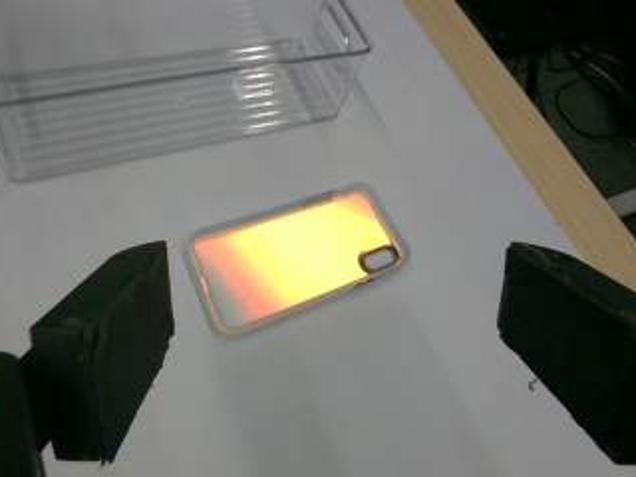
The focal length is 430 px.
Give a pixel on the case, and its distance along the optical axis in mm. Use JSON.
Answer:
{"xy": [297, 259], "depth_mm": 299}

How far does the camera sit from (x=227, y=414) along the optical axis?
245 millimetres

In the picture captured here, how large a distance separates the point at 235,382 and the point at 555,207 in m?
0.322

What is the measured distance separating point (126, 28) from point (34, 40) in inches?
2.74

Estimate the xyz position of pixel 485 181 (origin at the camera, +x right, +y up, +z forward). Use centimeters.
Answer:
(14.3, 4.8, 37.4)

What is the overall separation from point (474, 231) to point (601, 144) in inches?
57.07

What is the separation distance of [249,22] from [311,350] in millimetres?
297

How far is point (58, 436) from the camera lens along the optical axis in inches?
2.44

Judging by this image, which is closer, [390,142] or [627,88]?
[390,142]

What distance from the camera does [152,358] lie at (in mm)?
79

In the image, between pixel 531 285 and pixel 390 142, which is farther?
pixel 390 142

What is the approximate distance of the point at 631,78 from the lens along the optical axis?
1.582 meters

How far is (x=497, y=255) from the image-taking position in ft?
1.126

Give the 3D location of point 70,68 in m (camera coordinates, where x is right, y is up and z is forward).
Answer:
(-0.190, 0.130, 0.320)

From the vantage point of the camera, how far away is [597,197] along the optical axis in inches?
16.68

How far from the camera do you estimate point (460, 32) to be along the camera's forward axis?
490mm

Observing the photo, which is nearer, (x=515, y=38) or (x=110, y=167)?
(x=110, y=167)

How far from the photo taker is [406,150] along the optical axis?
1.209 ft
